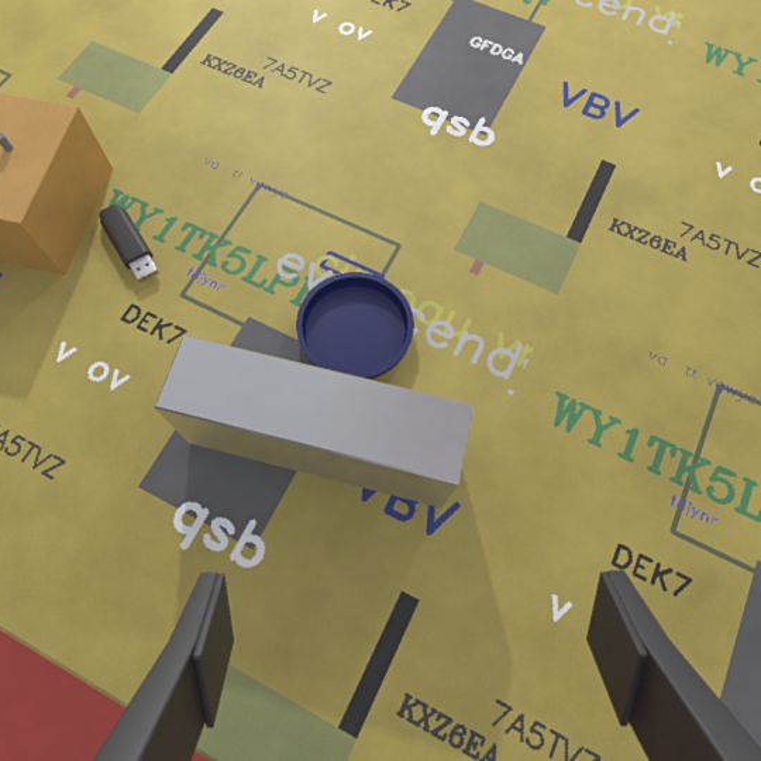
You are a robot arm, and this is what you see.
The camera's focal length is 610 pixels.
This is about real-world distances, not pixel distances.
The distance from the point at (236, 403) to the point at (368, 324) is 4.0 in.
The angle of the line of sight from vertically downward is 21 deg.
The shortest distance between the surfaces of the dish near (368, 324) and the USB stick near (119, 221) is 3.3 in.
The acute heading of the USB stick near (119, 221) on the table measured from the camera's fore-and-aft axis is 38 deg.
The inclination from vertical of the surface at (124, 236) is 90 deg.
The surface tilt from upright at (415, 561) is 90 deg.
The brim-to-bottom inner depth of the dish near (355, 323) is 0.3 in.
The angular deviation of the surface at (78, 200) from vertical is 0 deg.
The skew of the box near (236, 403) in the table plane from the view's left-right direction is 14 deg.
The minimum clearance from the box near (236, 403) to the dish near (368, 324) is 0.6 in.
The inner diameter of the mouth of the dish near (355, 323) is 2.2 in.
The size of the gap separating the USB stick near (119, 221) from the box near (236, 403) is 2.9 in.
